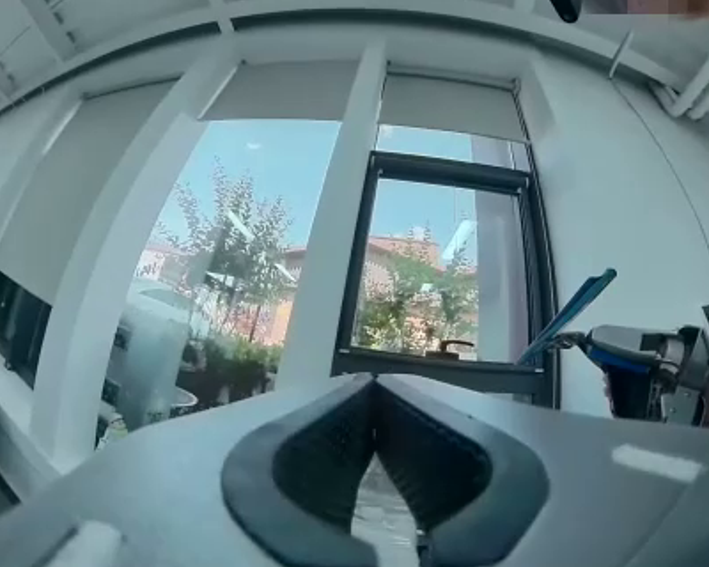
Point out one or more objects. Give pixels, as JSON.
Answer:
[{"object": "squeegee", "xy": [569, 316]}]

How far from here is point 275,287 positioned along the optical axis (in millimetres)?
1088

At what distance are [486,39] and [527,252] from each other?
1160 millimetres

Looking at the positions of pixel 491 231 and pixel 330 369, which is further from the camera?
pixel 491 231

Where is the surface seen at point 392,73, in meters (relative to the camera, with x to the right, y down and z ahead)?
(0.199, -1.137, 1.177)

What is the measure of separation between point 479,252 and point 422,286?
0.966 ft

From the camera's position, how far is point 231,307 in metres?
1.095

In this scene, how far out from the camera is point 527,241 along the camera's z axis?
93.5 cm

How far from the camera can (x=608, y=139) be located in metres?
0.744

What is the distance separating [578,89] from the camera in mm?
841

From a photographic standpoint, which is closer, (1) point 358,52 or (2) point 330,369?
(2) point 330,369

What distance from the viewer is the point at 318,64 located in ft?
3.887

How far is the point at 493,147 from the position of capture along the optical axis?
1.096 meters

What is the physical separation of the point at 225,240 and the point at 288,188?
364 mm

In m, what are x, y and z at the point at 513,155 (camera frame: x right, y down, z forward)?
(0.773, -0.610, 1.077)

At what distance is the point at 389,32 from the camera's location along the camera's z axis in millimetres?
1015

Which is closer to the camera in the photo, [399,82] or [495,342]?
[495,342]

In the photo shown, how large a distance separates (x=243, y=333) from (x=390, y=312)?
0.603m
